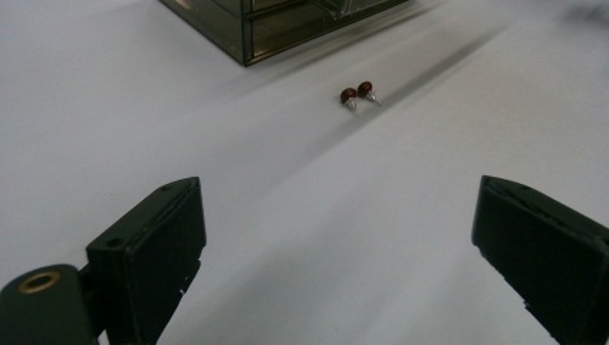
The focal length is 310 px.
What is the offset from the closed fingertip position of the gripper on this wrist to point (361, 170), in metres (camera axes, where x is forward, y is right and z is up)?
(0.068, 0.023, 0.009)

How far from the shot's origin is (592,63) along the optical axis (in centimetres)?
29.4

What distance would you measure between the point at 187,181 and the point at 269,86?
14.8cm

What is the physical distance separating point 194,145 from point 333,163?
0.081m

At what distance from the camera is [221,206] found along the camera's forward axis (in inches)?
6.17

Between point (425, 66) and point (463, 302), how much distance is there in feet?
0.626

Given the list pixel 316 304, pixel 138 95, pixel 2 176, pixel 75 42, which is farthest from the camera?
pixel 75 42

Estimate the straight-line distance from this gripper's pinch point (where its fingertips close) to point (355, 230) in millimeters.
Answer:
51

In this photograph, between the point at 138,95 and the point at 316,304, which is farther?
the point at 138,95

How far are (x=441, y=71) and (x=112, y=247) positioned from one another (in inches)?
10.52

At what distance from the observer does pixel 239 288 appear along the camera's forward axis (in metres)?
0.133

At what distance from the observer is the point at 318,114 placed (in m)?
0.207

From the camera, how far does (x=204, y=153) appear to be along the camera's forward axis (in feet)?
0.579

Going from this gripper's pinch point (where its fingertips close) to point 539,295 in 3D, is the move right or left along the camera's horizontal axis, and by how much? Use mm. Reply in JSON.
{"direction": "right", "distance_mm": 45}

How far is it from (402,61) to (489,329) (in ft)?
0.671

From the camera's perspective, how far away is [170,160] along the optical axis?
0.560ft

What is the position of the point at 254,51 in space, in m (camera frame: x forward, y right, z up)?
(0.225, -0.036, 0.088)

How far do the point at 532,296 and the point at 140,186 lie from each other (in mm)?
164

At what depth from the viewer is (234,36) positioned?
22.4cm

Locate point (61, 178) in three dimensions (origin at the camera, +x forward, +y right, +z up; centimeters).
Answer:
(15.6, -12.3, -0.3)

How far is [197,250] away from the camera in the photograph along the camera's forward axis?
0.276ft

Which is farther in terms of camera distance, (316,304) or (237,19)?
(237,19)

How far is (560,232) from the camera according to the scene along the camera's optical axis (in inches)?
2.57

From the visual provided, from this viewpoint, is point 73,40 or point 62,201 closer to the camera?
point 62,201

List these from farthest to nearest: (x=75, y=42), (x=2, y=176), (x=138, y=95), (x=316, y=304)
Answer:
(x=75, y=42), (x=138, y=95), (x=2, y=176), (x=316, y=304)

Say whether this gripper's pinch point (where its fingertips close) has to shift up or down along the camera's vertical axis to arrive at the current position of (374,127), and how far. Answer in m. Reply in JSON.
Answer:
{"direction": "up", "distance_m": 0.037}

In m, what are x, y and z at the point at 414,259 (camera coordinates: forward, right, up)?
(0.150, 0.053, -0.042)
